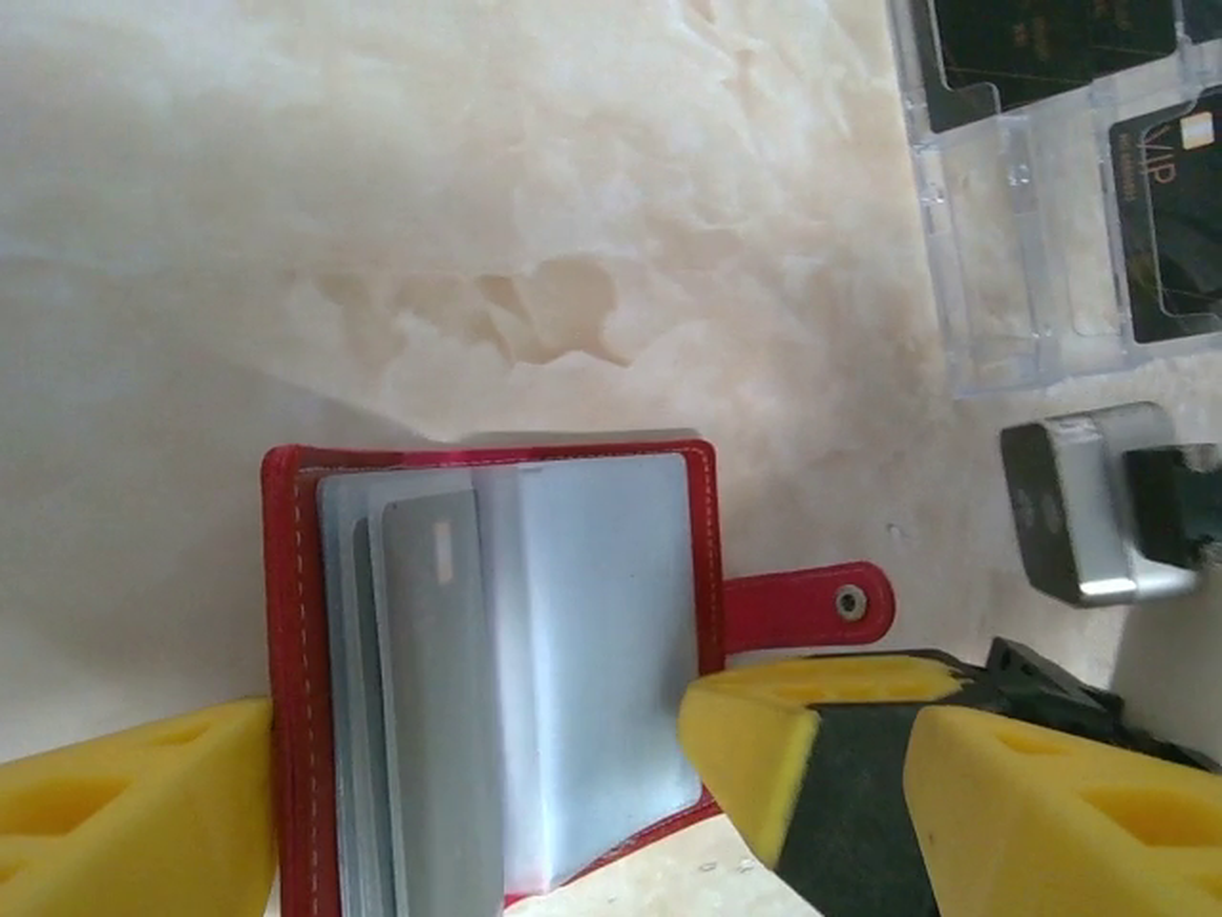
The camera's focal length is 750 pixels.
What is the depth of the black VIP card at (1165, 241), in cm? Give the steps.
Physical size ≈ 8.5 cm
Opposite edges: (1165, 109), (1165, 339)
Size in pixels = 339 − 109 = 230 px
Distance from the camera = focal length × physical size ÷ size in pixels = 750 × 8.5 ÷ 230 = 27.7 cm
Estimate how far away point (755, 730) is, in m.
0.16
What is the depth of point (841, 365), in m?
0.26
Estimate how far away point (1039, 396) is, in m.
0.35
